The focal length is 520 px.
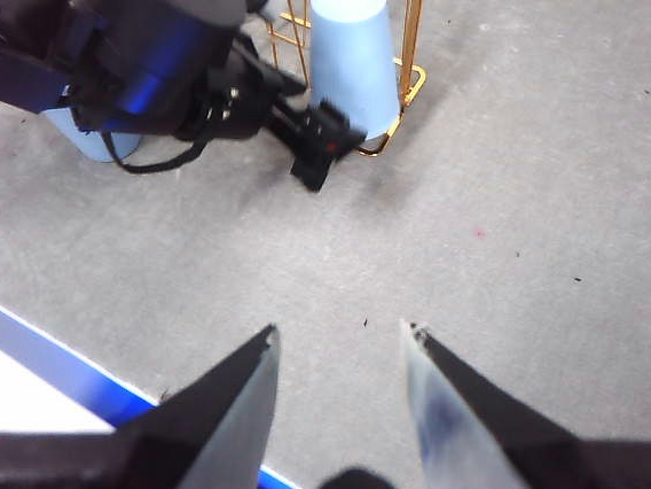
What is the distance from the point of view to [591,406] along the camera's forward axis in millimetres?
386

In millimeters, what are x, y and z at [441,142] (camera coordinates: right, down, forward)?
(114, -99, 500)

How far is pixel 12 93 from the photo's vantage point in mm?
278

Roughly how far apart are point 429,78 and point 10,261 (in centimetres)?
42.6

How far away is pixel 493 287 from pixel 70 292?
34.9 centimetres

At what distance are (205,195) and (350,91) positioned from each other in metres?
0.16

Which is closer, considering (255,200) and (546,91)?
(255,200)

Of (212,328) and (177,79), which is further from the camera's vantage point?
(212,328)

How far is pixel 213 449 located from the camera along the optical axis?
82 mm

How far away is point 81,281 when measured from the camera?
43.9 cm

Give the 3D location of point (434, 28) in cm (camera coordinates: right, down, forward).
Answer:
(12.2, -24.1, 57.0)

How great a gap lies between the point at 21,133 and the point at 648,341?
588mm

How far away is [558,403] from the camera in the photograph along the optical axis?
1.274 ft

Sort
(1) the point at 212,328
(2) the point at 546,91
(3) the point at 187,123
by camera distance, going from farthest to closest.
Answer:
(2) the point at 546,91, (1) the point at 212,328, (3) the point at 187,123

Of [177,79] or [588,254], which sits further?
[588,254]

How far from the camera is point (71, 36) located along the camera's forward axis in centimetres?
25.9

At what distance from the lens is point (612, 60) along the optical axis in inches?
21.43

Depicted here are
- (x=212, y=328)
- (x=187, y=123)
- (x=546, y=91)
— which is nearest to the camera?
(x=187, y=123)

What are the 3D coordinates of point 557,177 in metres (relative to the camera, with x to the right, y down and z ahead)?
(0.219, -0.063, 0.479)

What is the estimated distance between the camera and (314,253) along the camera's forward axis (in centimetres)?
44.9

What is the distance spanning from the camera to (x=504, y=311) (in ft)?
1.38

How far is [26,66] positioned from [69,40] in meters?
0.03

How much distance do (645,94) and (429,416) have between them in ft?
1.81
